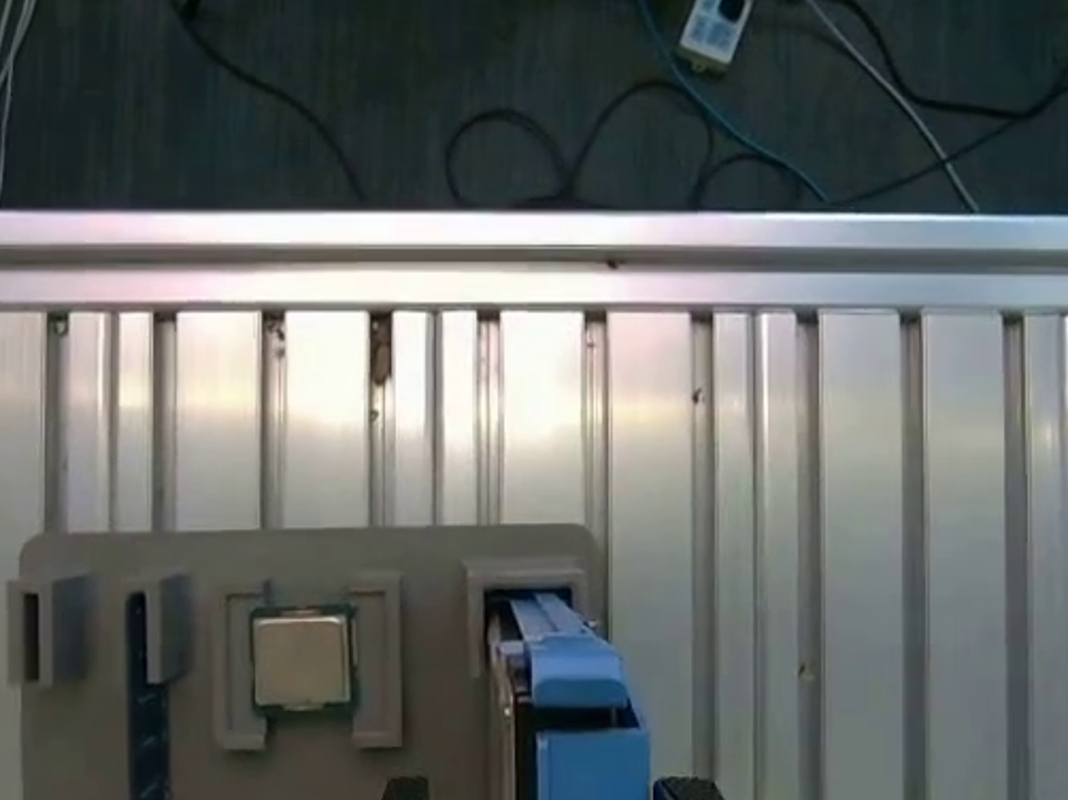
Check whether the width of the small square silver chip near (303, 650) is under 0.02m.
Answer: nope
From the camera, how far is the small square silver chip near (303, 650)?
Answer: 11.4in
